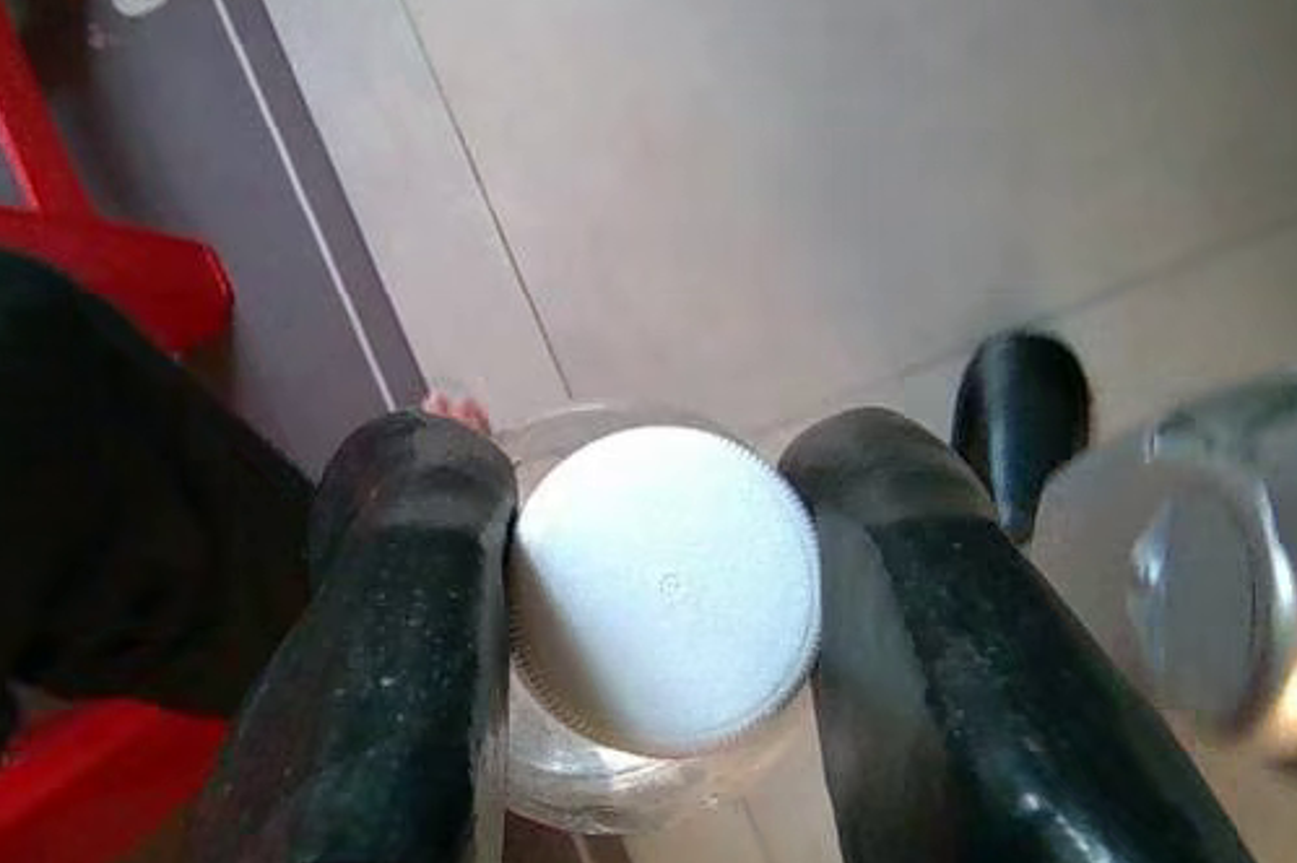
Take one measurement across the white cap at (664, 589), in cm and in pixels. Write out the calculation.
Real size ≈ 2.7 cm
Opposite edges: (664, 427), (664, 755)
Size in pixels = 755 - 427 = 328 px
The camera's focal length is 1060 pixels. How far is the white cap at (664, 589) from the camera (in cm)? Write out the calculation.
Distance = focal length × real size / size in pixels = 1060 × 2.7 / 328 = 8.7 cm
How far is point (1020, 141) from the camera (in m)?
0.608
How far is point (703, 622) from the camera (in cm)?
8.6
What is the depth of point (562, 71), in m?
0.675
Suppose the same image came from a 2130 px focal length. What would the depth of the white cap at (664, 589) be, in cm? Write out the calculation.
Distance = focal length × real size / size in pixels = 2130 × 2.7 / 328 = 17.5 cm
